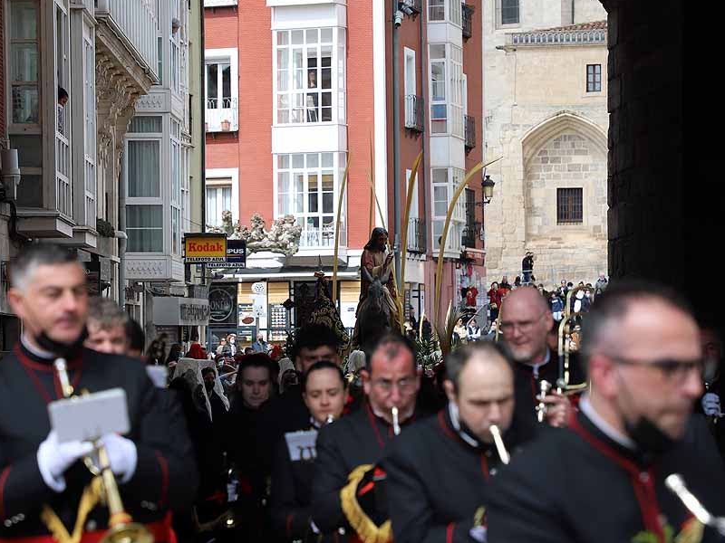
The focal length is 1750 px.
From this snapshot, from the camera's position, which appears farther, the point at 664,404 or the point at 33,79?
the point at 33,79

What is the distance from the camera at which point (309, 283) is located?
47508 mm

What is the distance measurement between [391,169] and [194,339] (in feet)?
40.4

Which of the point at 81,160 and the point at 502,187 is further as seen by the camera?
the point at 502,187

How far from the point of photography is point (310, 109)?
48.3 m

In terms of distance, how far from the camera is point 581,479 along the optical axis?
12.4ft

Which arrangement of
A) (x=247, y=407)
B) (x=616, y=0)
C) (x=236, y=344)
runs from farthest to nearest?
(x=236, y=344) → (x=616, y=0) → (x=247, y=407)

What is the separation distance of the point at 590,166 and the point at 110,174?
43404mm

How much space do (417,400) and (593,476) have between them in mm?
4042

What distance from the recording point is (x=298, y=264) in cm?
4800

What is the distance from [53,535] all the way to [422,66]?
46.9m

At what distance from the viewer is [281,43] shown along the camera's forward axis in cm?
4837

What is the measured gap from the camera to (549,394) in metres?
6.59

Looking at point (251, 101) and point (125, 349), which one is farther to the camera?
point (251, 101)

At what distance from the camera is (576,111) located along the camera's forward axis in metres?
71.7

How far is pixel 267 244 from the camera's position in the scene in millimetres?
46637

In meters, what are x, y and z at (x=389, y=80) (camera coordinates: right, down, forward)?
(0.74, -5.30, 48.71)

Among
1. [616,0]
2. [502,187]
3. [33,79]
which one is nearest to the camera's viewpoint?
[616,0]

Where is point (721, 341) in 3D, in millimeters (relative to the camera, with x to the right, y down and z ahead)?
(2443, 478, 11986)

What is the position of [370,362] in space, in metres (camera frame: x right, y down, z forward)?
(0.03, 0.35, 6.73)

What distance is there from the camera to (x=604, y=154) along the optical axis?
7207 cm

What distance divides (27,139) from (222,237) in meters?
8.68

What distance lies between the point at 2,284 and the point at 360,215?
2677cm
